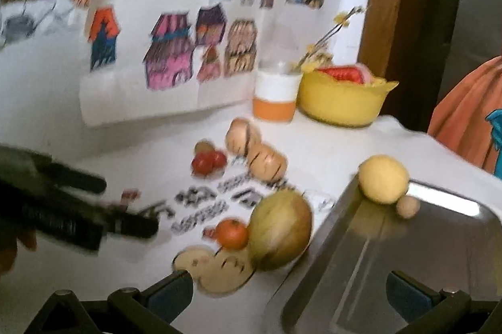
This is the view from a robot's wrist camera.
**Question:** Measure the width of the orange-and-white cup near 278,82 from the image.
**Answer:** I'd estimate 7.7cm.

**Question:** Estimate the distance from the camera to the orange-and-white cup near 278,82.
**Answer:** Somewhere near 48.2cm.

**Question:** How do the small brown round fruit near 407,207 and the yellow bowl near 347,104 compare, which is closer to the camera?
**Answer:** The small brown round fruit, it seems.

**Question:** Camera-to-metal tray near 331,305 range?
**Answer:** That's 21.2cm.

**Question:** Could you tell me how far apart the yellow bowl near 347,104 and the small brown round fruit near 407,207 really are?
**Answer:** Roughly 27.6cm.

